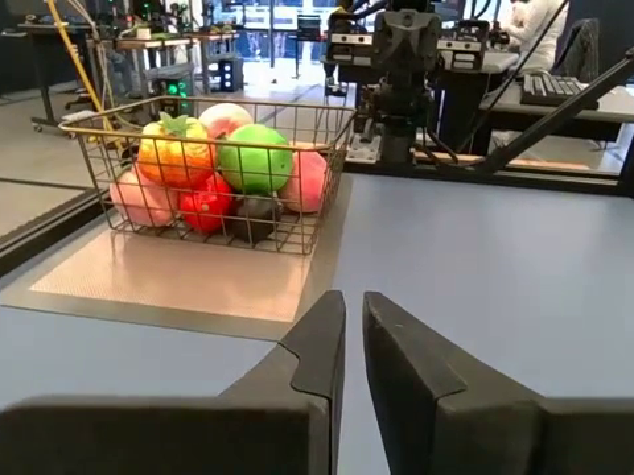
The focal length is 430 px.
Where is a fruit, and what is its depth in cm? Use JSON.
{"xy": [173, 160], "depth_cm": 43.6}
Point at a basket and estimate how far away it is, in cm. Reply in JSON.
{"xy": [189, 203], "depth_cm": 46.3}
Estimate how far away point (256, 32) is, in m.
4.993
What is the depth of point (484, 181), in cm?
68.3
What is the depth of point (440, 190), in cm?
65.6
